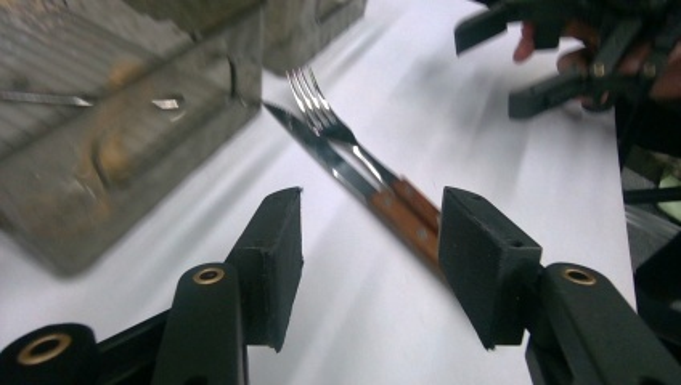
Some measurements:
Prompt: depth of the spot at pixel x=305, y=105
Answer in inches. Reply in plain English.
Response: Its depth is about 9.9 inches.

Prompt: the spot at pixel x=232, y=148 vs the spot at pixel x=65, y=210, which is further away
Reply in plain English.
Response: The spot at pixel x=232, y=148 is deeper.

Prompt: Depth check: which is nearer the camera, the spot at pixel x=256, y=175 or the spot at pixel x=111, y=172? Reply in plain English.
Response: That would be the spot at pixel x=111, y=172.

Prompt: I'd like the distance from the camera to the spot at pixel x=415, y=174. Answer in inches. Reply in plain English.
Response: 9.1 inches from the camera.

